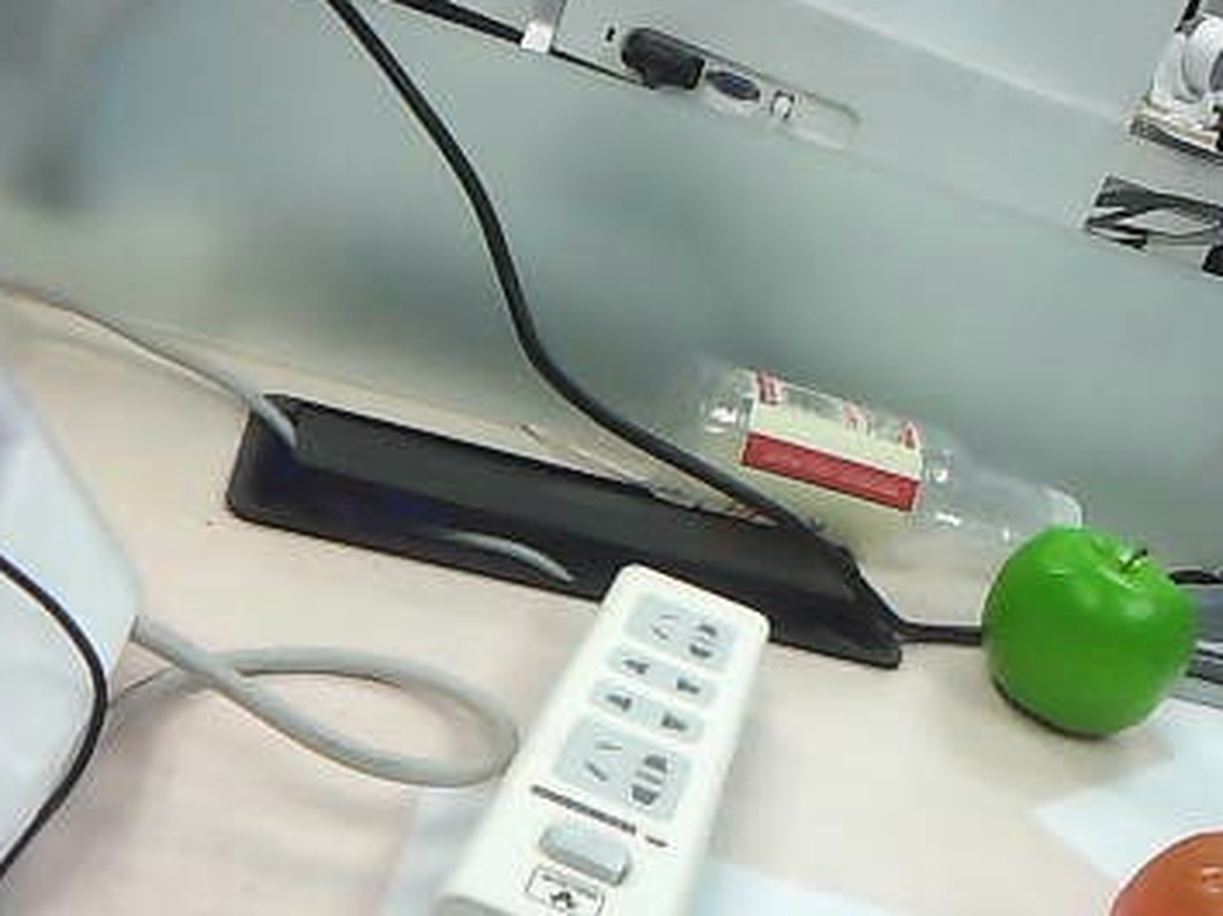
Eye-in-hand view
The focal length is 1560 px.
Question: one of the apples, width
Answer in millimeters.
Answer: about 79 mm

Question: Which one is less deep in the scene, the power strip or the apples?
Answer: the power strip

